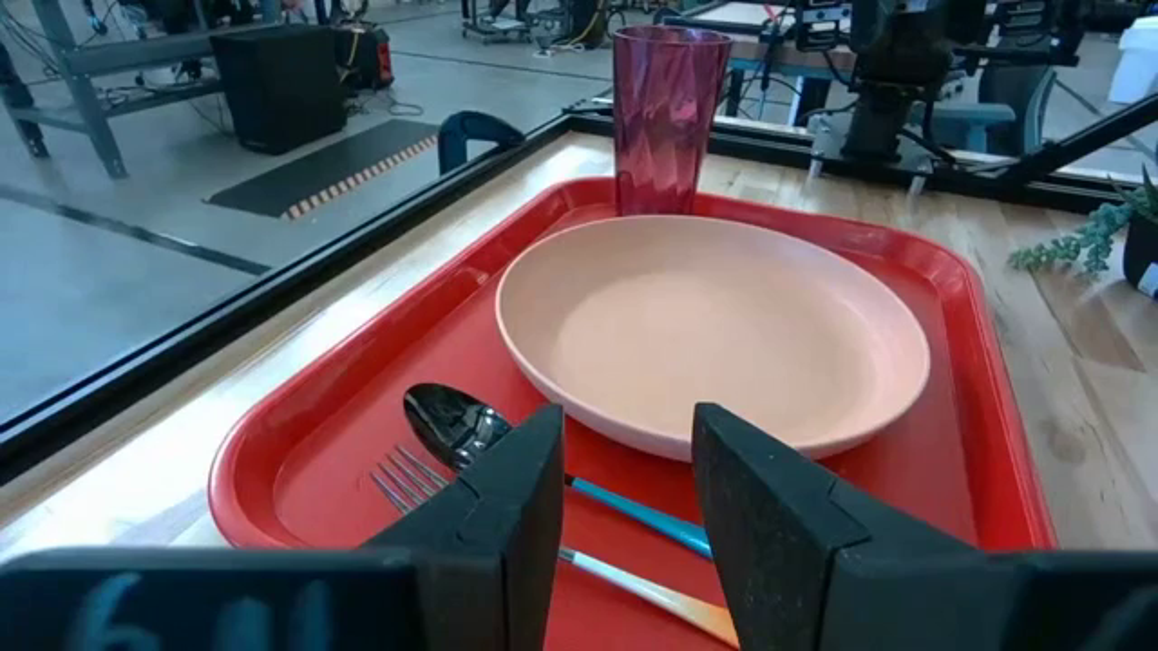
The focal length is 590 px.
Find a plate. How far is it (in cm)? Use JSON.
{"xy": [670, 313], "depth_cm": 39.6}
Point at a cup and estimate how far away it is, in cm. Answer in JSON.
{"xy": [670, 56], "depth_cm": 40.3}
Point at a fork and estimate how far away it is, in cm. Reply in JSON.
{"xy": [420, 481], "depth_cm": 27.6}
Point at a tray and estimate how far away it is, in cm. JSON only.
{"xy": [947, 467], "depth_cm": 29.7}
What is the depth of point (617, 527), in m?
0.261
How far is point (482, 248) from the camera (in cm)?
43.7
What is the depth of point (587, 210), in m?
0.544
